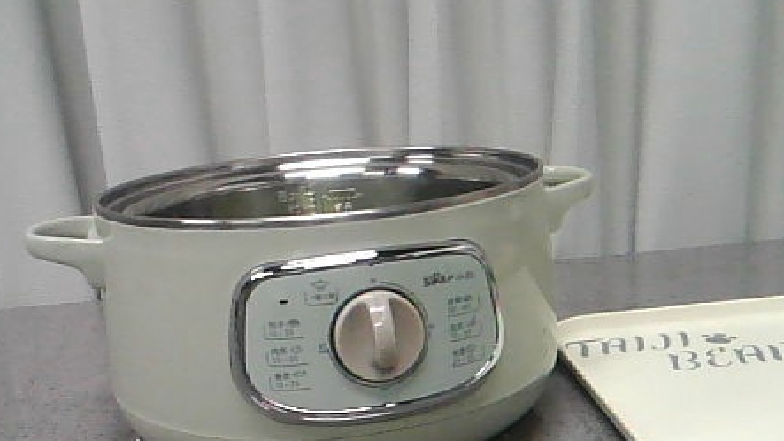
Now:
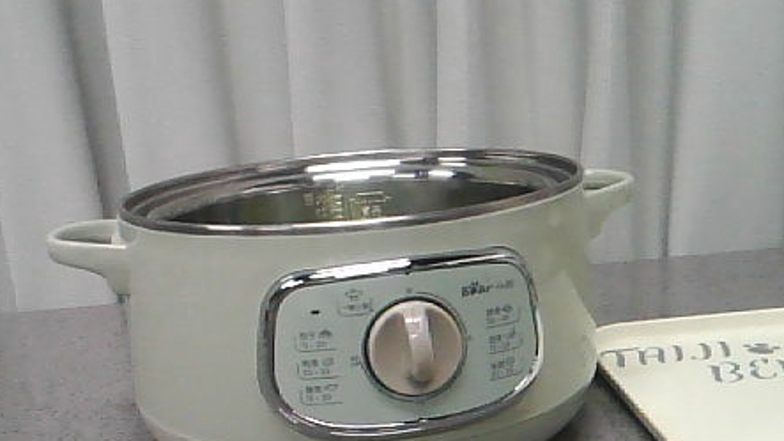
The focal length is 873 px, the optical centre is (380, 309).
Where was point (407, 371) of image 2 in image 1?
[372, 357]
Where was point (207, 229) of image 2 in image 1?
[181, 223]
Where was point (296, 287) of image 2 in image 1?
[266, 278]
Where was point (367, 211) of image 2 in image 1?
[339, 207]
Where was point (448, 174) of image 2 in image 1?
[416, 171]
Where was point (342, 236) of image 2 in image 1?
[310, 229]
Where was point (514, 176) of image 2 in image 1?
[478, 172]
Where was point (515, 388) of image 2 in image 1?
[476, 374]
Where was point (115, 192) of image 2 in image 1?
[93, 187]
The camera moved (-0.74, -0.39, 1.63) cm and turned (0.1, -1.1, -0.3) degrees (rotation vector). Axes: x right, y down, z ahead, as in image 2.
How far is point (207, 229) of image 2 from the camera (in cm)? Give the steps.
Same point in image 1: (181, 223)
Lens distortion: small
Without the rotation = (181, 223) rotated by (-0.1, 1.1, 0.3) degrees = (199, 224)
Shift in x = 199 − 207 = -8 px, too small to triangulate
Depth ≈ 36.1 cm
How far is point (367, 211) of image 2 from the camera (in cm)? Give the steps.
Same point in image 1: (339, 207)
Lens distortion: small
Without the rotation = (339, 207) rotated by (-0.1, 1.1, 0.3) degrees = (356, 208)
Shift in x = 356 − 367 = -11 px
Pixels from centre = 356 − 380 = -24 px
Depth = (focal length × move right − pixels from centre × move ahead) / shift = (873 × (-0.74) − (-24) × 1.63) / (-11) = (-646.02 − (-39.12)) / (-11) = -606.9 / (-11) = 55.2 cm
